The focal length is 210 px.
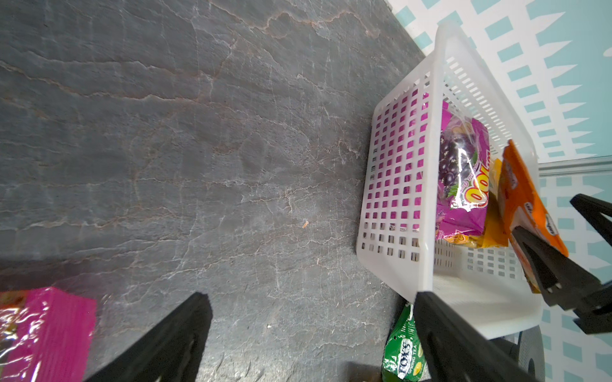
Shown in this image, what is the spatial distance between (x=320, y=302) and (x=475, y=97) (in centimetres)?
29.8

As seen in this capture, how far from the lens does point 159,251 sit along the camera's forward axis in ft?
0.492

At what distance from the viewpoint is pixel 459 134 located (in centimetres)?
24.4

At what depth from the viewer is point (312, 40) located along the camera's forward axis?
0.788 feet

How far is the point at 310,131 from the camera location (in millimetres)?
230

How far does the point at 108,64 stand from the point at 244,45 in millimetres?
101

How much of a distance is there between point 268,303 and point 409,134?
0.195 metres

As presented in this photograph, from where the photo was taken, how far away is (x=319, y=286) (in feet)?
0.729

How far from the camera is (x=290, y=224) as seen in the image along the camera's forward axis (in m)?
0.209

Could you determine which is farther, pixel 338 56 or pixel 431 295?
pixel 338 56

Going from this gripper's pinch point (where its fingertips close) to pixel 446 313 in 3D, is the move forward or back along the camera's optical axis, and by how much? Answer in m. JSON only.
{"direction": "back", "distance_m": 0.017}

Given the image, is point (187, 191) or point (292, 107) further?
point (292, 107)

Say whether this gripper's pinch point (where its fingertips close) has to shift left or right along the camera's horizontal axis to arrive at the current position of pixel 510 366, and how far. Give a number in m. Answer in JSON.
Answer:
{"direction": "right", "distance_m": 0.054}

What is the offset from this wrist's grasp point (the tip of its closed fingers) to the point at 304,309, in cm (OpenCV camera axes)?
(-0.5, 6.4, 11.5)

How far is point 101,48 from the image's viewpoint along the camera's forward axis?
14.0cm

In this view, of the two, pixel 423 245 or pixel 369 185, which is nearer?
pixel 423 245

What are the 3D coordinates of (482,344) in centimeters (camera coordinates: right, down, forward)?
(5.3, 4.6, 6.5)

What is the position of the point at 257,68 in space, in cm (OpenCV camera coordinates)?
(-4.8, -10.3, 20.1)

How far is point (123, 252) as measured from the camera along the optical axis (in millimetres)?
139

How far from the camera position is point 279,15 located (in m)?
0.218

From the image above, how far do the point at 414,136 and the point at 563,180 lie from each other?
2.612ft

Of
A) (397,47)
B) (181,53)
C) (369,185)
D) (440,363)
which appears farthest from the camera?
(397,47)

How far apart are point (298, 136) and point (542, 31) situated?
45.5cm

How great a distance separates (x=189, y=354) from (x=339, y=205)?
18.6cm

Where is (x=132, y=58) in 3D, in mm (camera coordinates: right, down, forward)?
(-123, -83, 149)

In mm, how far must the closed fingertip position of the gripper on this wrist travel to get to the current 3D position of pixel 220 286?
106

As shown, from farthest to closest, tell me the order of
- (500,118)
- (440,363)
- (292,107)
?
(500,118) → (292,107) → (440,363)
